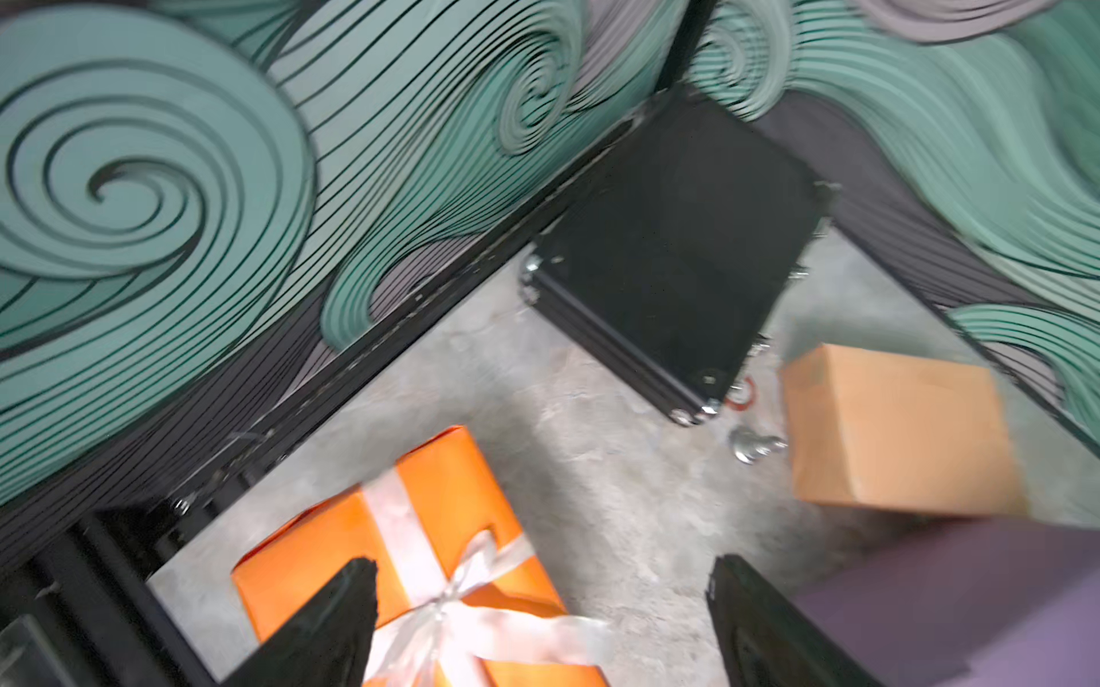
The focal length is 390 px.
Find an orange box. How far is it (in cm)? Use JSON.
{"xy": [895, 423], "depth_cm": 33.0}
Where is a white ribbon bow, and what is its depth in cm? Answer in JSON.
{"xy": [444, 633], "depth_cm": 20.5}
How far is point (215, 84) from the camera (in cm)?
16.9
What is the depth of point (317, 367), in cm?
35.8
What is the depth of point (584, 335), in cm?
34.9
